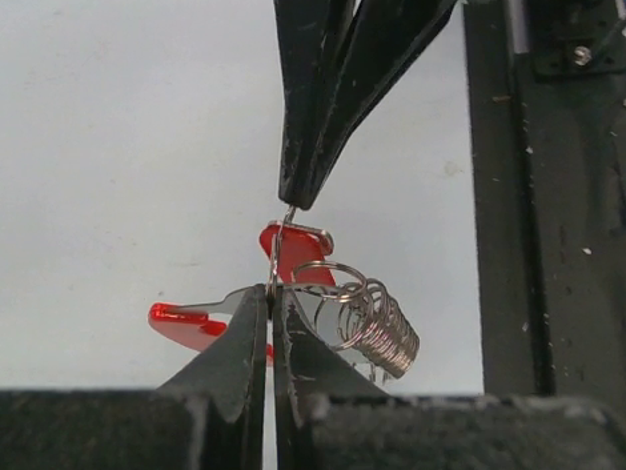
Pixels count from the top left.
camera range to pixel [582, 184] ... 399mm
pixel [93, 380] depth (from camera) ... 400mm
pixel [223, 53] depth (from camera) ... 526mm
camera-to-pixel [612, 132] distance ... 413mm
